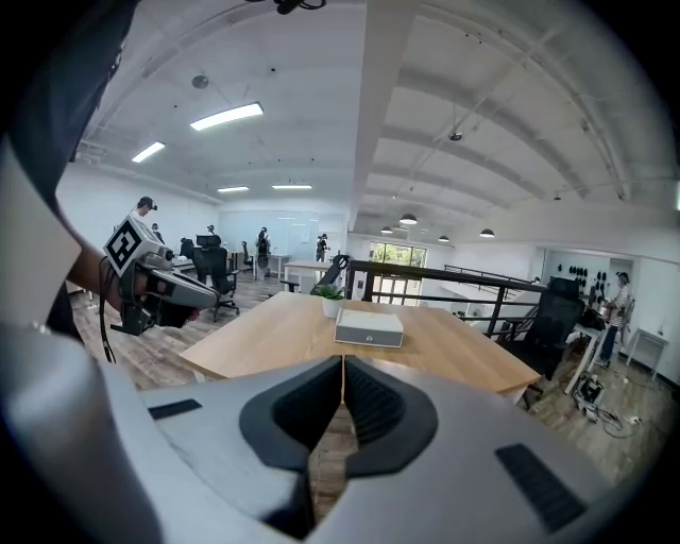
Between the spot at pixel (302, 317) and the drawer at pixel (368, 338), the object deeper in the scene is the spot at pixel (302, 317).
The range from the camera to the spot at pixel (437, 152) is 273 centimeters.
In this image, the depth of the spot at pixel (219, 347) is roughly 42 centimeters.
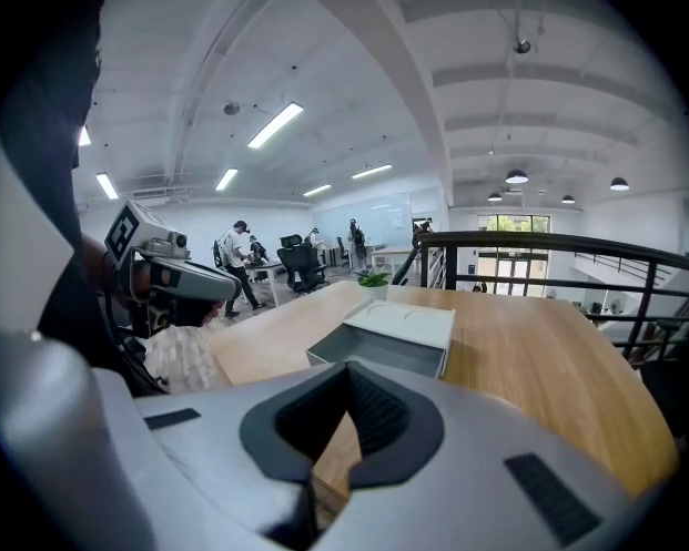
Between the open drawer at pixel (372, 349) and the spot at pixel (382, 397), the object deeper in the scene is the open drawer at pixel (372, 349).
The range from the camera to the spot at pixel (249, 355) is 39 centimeters.
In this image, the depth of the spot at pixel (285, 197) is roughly 588 centimeters.
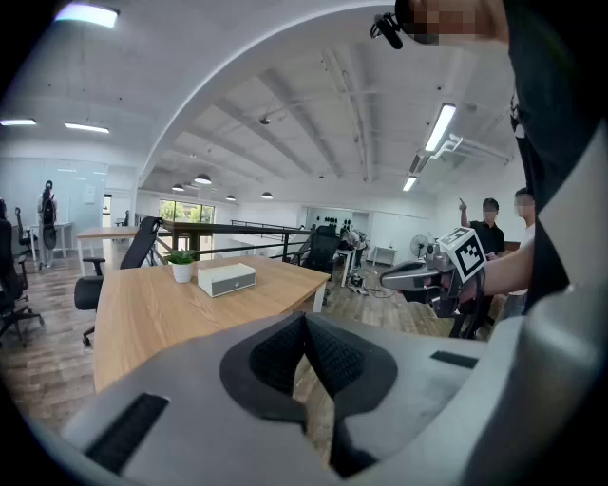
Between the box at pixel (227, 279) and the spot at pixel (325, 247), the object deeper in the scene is the spot at pixel (325, 247).
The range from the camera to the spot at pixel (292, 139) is 366 centimeters.
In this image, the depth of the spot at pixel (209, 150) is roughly 377 centimeters.
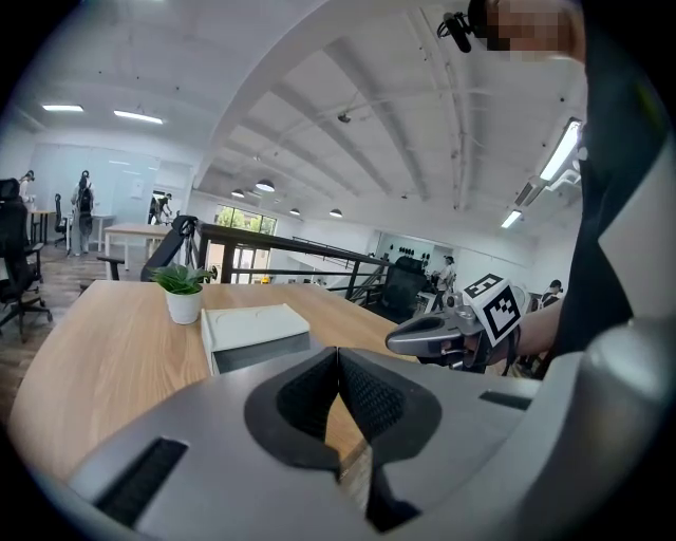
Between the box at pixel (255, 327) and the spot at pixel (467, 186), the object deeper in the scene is the spot at pixel (467, 186).
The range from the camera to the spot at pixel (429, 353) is 19 centimeters.
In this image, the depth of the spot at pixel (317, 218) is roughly 636 centimeters.
